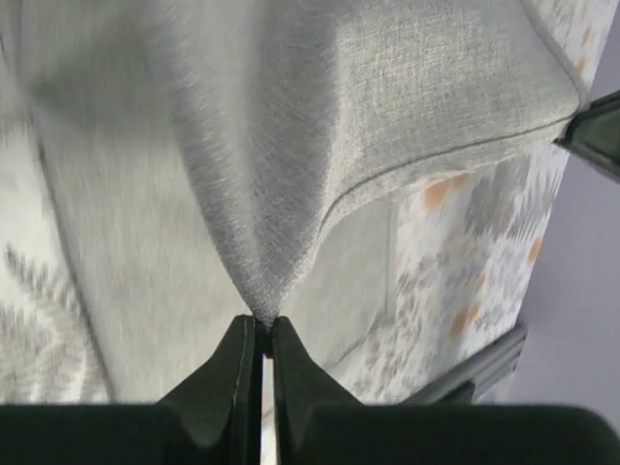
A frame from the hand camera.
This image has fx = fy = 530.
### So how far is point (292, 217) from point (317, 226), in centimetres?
0.9 centimetres.

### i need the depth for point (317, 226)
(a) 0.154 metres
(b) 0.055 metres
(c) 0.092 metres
a

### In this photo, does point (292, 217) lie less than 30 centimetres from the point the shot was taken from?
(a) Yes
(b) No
a

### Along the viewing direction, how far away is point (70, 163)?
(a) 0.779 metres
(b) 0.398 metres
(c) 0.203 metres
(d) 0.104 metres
c

